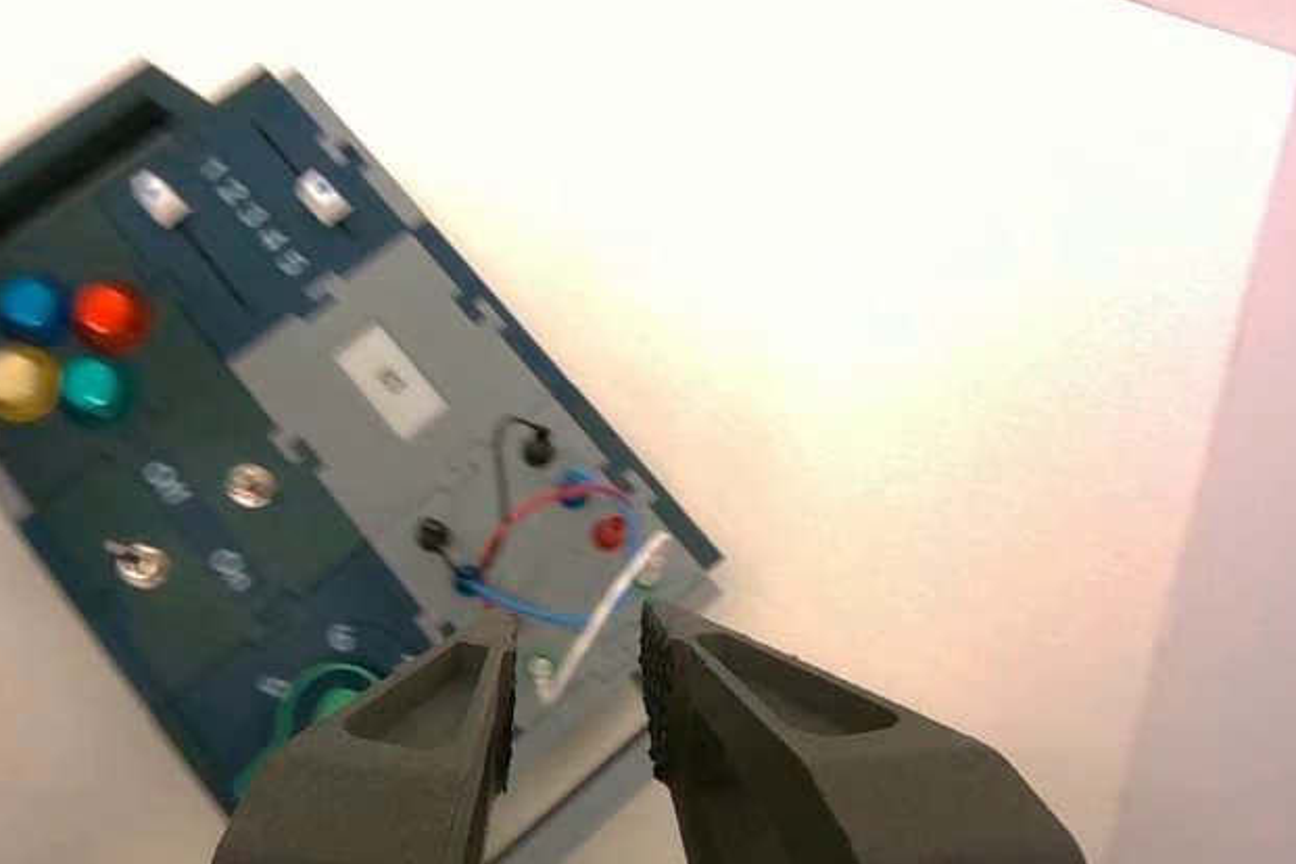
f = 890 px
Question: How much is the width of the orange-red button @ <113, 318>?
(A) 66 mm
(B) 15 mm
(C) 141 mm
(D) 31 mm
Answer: (D) 31 mm

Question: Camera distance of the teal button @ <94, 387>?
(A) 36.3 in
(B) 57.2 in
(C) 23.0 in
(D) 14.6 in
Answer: (D) 14.6 in

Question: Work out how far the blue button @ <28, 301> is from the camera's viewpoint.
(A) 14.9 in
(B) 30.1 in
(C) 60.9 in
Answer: (A) 14.9 in

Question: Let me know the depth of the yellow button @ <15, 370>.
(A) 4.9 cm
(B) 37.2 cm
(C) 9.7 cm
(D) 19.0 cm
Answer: (B) 37.2 cm

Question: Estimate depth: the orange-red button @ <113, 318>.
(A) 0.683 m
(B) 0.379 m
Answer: (B) 0.379 m

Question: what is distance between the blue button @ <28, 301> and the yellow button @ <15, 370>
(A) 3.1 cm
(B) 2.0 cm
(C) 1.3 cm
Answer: (A) 3.1 cm

